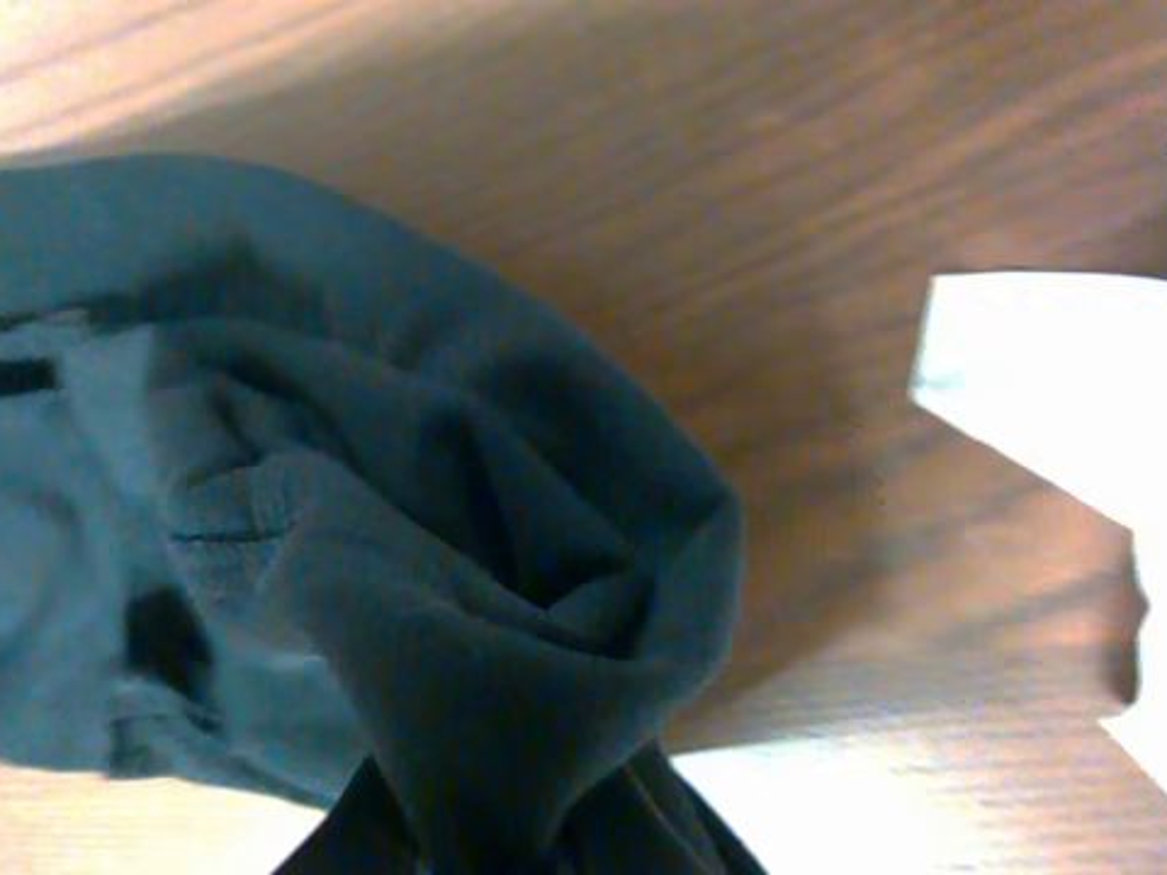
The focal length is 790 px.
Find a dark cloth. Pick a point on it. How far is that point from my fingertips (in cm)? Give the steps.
Where the fingertips would meet: at (489, 724), depth ≈ 9.5 cm
Dark cloth: at (69, 560), depth ≈ 27.8 cm
Ahead = object depth - fingertip depth = 27.8 - 9.5 = 18.3 cm
Right of the fingertips ≈ -14.9 cm
Down from the fingertips ≈ 1.0 cm
Distance = √(ahead² + right² + down²) = √(18.3² + (-14.9)² + 1.0²) = 23.6 cm
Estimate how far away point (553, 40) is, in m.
0.202
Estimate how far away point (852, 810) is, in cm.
19.4
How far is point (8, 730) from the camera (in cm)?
30.1
